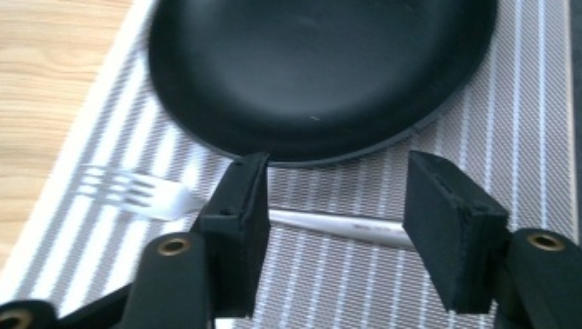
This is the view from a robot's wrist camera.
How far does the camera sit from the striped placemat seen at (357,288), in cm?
17.7 centimeters
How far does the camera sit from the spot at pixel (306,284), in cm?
18.3 centimeters
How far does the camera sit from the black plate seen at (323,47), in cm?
22.6 centimeters
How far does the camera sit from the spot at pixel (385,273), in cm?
17.6 centimeters
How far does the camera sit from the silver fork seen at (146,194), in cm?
22.3 centimeters
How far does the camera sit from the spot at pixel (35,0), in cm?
32.1 centimeters
